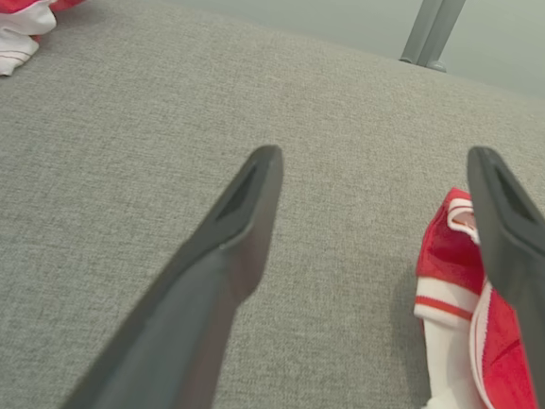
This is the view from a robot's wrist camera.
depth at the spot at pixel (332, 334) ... 200 millimeters
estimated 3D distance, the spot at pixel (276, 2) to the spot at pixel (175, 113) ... 445 millimeters
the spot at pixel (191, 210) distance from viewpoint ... 230 millimeters
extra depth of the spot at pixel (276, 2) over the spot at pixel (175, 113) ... 371 millimeters
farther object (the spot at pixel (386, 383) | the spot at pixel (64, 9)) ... The spot at pixel (64, 9)
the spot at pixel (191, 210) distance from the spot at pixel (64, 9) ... 181 millimeters
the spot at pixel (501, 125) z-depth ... 348 millimeters
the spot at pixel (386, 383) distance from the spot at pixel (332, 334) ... 29 millimeters
